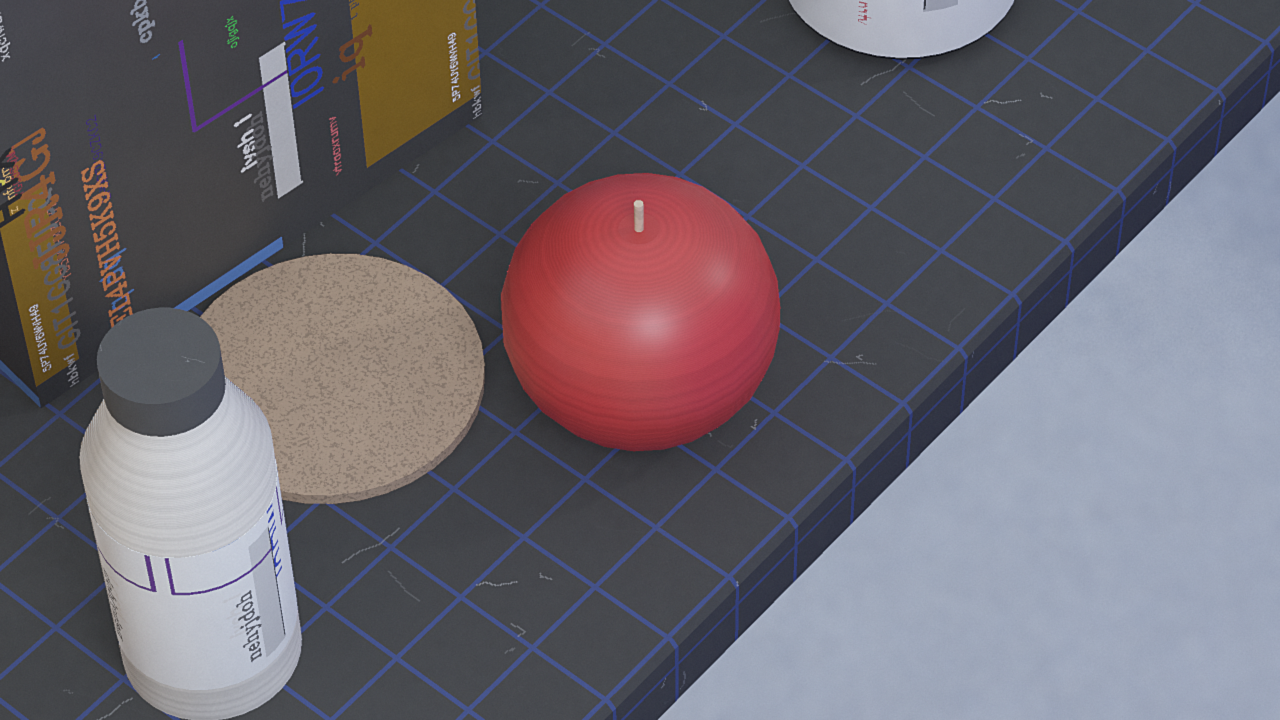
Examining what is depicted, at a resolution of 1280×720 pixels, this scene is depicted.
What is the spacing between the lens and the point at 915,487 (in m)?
2.119

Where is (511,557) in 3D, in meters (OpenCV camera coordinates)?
(-0.035, 0.054, 1.007)

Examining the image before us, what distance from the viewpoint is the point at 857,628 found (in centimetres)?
205.9

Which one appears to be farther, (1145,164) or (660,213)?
(1145,164)

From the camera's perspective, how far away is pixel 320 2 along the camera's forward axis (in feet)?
3.338

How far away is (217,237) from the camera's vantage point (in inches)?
41.34

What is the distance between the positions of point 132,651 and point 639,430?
14.8 centimetres

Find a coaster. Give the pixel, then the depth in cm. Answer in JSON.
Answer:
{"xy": [351, 371], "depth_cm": 104.3}

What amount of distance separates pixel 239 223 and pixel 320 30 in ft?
0.214

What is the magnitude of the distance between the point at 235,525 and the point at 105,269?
0.441 feet

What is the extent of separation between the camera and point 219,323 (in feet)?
3.460

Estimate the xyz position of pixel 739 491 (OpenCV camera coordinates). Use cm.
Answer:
(2.8, 3.7, 102.0)

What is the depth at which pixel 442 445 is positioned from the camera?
3.367 feet

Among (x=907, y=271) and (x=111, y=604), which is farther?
(x=907, y=271)

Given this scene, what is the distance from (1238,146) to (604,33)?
3.978 ft

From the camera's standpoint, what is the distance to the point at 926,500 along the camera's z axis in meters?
2.114

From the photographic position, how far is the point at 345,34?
3.394 ft

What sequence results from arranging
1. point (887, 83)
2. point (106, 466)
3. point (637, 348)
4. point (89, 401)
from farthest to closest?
point (887, 83), point (89, 401), point (637, 348), point (106, 466)
